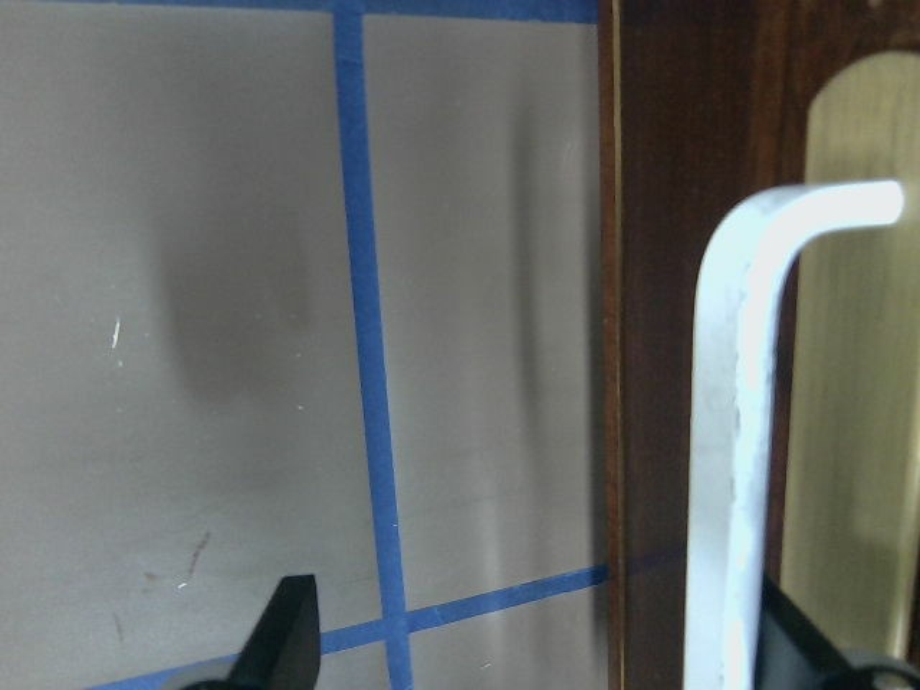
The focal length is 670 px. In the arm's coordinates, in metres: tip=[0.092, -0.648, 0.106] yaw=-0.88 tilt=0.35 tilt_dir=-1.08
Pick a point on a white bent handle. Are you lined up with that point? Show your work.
White bent handle: at (758, 240)
Where the gripper would land: (400, 445)
Offset right in the image ≈ 0.028 m
Offset up in the image ≈ 0.083 m
Image right, in the arm's axes = (cos(yaw), sin(yaw)) = (cos(-0.88), sin(-0.88)) = (0.637, -0.771)
Image up, in the arm's axes = (-sin(yaw), cos(yaw)) = (0.771, 0.637)
Move = offset right × image right + offset up × image up = 0.028 × (0.637, -0.771) + 0.083 × (0.771, 0.637) = (0.082, 0.031) m
Target = tip + move = (0.092, -0.648) + (0.082, 0.031) = (0.174, -0.617) m
Length of the move = √(0.082² + 0.031²) = 0.088 m
Lined up (within 0.02 m)? 0.088 ≥ 0.02, so no
